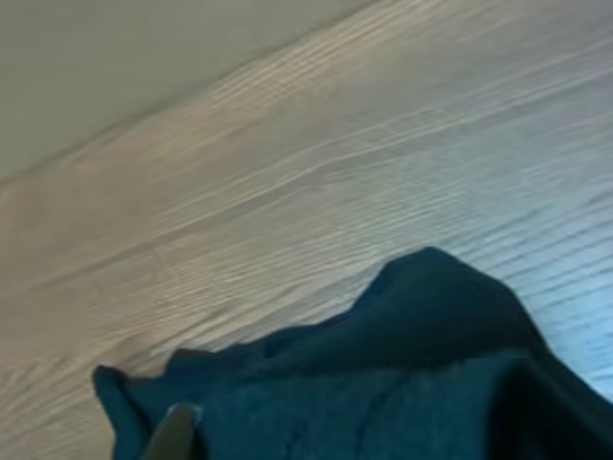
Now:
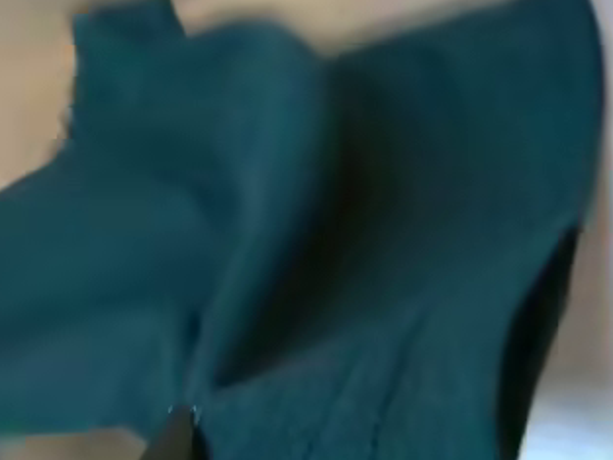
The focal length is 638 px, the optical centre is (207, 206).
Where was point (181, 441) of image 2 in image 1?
on the gripper
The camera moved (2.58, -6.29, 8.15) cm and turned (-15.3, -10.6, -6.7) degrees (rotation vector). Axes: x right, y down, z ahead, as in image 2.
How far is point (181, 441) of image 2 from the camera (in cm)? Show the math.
Same point in image 1: it moves with the camera, so can't triangulate
Depth ≈ 7.8 cm
